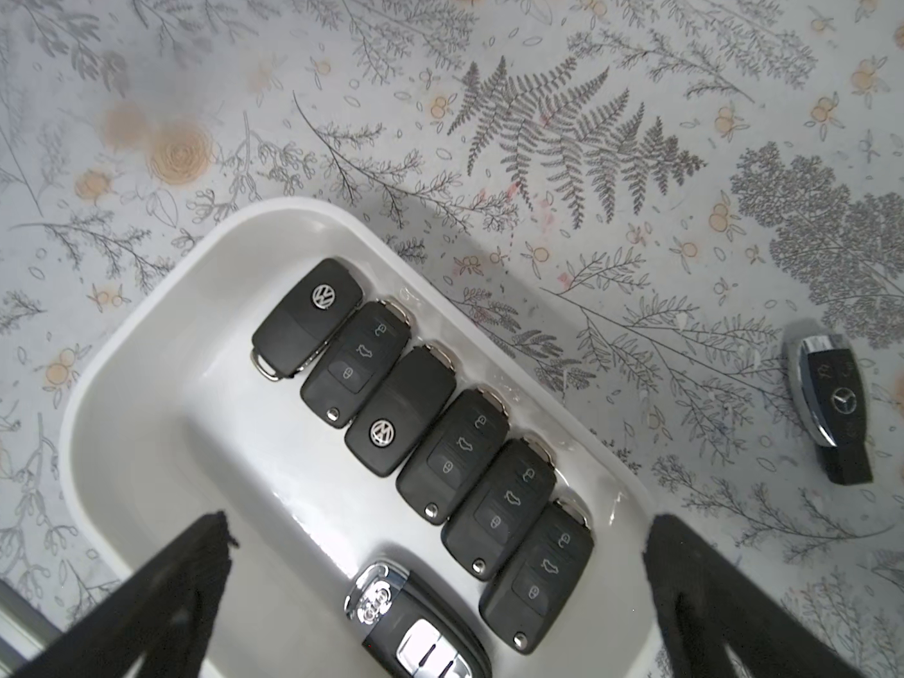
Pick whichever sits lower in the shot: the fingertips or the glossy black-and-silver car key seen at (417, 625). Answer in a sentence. The glossy black-and-silver car key seen at (417, 625) is lower in the shot.
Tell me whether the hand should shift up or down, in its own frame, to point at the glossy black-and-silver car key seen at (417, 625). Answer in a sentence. In the end effector's frame, the vertical direction toward the glossy black-and-silver car key seen at (417, 625) is down.
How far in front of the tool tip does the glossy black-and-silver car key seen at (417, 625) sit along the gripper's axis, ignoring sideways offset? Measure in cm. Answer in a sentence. Along the gripper's pointing direction, the glossy black-and-silver car key seen at (417, 625) lies ahead of the fingertips by 6.0 centimeters.
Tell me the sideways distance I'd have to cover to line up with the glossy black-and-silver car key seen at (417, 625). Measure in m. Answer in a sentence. Laterally, the glossy black-and-silver car key seen at (417, 625) lies away from the gripper tips by 0.011 meters to the left.
